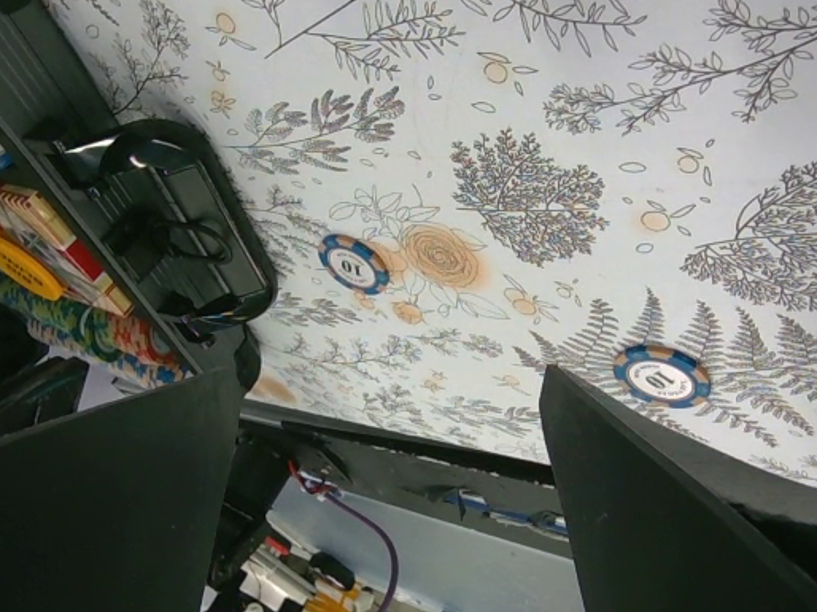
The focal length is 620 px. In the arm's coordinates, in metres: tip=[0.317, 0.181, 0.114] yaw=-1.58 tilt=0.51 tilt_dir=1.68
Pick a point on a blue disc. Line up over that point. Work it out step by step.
Blue disc: pixel (658, 374)
Where the gripper would land: (541, 137)
Error right in the image ~ 0.071 m
Error up in the image ~ -0.098 m
Image right, in the arm's axes = (cos(yaw), sin(yaw)) = (cos(-1.58), sin(-1.58)) = (-0.009, -1.000)
Image up, in the arm's axes = (-sin(yaw), cos(yaw)) = (1.000, -0.009)
Move = error right * image right + error up * image up = 0.071 * (-0.009, -1.000) + (-0.098) * (1.000, -0.009) = (-0.099, -0.070) m
New position = tip + move = (0.317, 0.181) + (-0.099, -0.070) = (0.218, 0.111) m
Length of the move = sqrt((-0.099)**2 + (-0.070)**2) = 0.121 m
Lined up before the move (within 0.02 m)? 0.121 >= 0.02, so no
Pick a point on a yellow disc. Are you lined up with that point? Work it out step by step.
Yellow disc: pixel (5, 255)
Where the gripper would land: (541, 137)
Error right in the image ~ -0.248 m
Error up in the image ~ -0.115 m
Image right, in the arm's axes = (cos(yaw), sin(yaw)) = (cos(-1.58), sin(-1.58)) = (-0.009, -1.000)
Image up, in the arm's axes = (-sin(yaw), cos(yaw)) = (1.000, -0.009)
Move = error right * image right + error up * image up = -0.248 * (-0.009, -1.000) + (-0.115) * (1.000, -0.009) = (-0.113, 0.249) m
New position = tip + move = (0.317, 0.181) + (-0.113, 0.249) = (0.204, 0.430) m
Length of the move = sqrt((-0.113)**2 + 0.249**2) = 0.273 m
Lined up (within 0.02 m)? 0.273 >= 0.02, so no
